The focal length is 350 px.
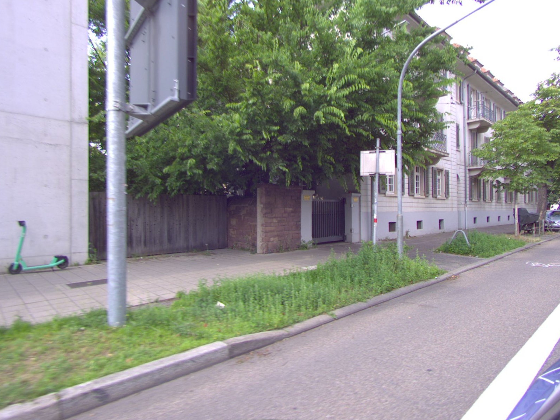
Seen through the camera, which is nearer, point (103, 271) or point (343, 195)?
point (103, 271)

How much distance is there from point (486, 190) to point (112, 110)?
1176 inches

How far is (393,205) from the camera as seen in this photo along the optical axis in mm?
16979

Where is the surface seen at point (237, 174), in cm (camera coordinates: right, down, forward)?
(-150, -122, 1230)

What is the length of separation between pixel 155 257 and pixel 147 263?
935 mm

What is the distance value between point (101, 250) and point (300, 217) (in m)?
6.38

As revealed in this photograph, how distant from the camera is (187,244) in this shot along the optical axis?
11691mm

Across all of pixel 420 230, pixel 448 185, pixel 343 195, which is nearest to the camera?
pixel 343 195

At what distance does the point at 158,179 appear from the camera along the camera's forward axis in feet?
33.7

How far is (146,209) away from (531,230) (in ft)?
70.2

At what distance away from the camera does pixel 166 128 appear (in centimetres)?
1022

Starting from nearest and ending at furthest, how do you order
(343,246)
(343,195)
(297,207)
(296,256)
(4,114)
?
(4,114) < (296,256) < (297,207) < (343,246) < (343,195)

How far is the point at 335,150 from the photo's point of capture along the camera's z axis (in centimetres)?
1077

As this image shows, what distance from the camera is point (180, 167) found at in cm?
871

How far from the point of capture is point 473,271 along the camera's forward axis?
937cm

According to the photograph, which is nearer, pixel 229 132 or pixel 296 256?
pixel 229 132

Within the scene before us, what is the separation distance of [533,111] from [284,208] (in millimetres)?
18448

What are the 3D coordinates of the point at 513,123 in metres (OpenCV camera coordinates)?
(11.85, -4.24, 17.91)

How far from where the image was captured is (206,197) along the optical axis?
12.2 m

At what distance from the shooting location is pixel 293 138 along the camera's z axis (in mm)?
8825

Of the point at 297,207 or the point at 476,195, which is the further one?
the point at 476,195

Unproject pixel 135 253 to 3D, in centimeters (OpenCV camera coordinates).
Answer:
(-440, 127, 1044)

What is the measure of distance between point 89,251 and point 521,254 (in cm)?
1389
